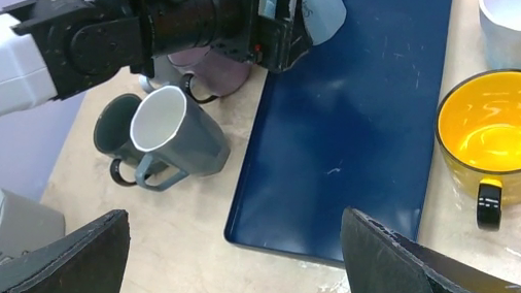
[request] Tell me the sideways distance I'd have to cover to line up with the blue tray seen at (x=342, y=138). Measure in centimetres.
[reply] right by 12.0 centimetres
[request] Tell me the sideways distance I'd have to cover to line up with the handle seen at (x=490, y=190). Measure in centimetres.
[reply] right by 18.6 centimetres
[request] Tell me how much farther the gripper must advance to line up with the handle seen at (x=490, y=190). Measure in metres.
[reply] 0.094 metres
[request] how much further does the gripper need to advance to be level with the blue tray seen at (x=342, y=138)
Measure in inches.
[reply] 9.4 inches
